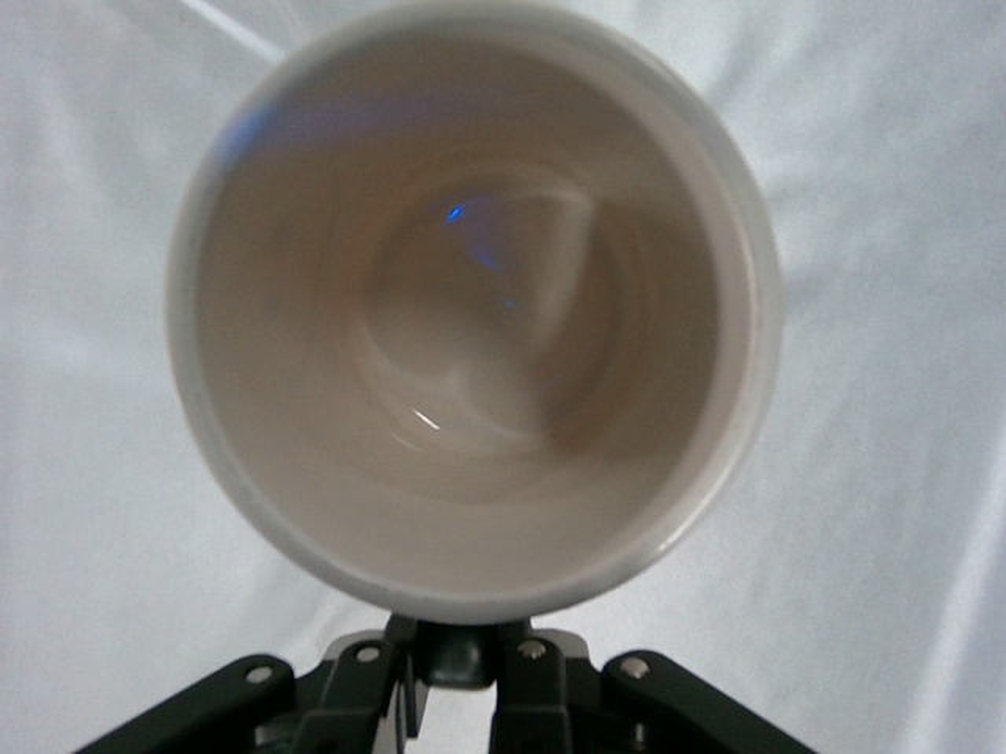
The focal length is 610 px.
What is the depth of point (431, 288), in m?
0.18
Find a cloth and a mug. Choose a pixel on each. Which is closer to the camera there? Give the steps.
Cloth: at (833, 596), depth: about 27.6 cm
Mug: at (477, 286), depth: about 17.7 cm
Compare the depths: 17.7 < 27.6
Closer: mug
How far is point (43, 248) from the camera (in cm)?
23.6
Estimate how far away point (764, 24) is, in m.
0.24
